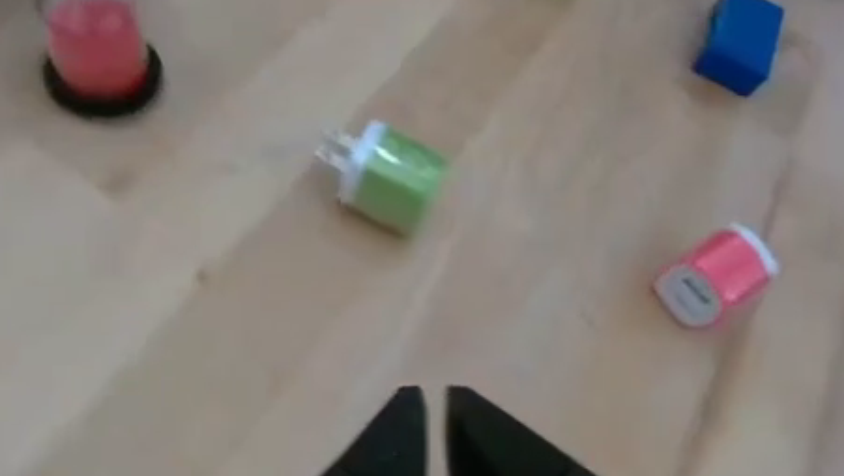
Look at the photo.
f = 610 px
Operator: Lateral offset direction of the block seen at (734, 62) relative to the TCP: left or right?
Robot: Right.
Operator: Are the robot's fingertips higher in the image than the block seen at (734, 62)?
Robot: No.
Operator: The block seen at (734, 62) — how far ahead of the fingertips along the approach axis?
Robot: The block seen at (734, 62): 242 millimetres.
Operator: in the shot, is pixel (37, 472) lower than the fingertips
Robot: Yes.
